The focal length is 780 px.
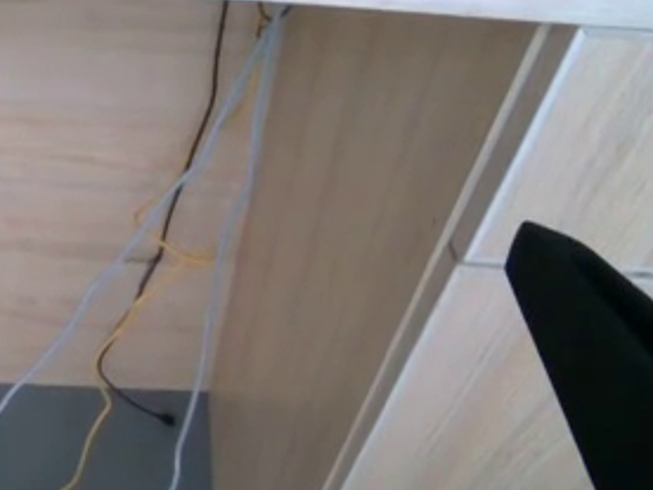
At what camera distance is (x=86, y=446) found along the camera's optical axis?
117.4 cm

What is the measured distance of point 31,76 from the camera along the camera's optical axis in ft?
2.81

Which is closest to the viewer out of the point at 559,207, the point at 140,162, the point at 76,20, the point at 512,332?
the point at 559,207

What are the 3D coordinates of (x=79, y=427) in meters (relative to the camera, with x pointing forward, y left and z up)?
(1.193, 0.390, -0.293)

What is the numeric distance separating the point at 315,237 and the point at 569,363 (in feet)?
1.77

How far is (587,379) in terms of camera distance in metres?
0.12

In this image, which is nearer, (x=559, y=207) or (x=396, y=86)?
(x=559, y=207)

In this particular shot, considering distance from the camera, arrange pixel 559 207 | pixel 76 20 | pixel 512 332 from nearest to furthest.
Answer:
pixel 559 207 < pixel 512 332 < pixel 76 20

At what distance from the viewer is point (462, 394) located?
0.49 meters

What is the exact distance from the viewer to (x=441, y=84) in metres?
0.42

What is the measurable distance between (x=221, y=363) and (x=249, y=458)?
0.898ft

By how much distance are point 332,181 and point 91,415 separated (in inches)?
30.33

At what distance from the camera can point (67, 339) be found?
1.17 meters

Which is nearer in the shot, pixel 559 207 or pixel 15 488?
pixel 559 207

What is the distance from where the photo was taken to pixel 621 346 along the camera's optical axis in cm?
11.0

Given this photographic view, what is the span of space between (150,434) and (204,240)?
1.178 feet

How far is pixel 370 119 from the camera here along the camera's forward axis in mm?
540

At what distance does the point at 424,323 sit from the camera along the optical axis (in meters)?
0.44

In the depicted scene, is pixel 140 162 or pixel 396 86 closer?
pixel 396 86

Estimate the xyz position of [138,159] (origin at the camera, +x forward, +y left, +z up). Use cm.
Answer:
(95.8, 23.2, 10.5)

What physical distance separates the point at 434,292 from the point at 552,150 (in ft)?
0.32

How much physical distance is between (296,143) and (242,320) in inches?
12.07

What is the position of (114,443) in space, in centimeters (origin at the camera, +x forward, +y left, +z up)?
(118.8, 33.0, -31.6)
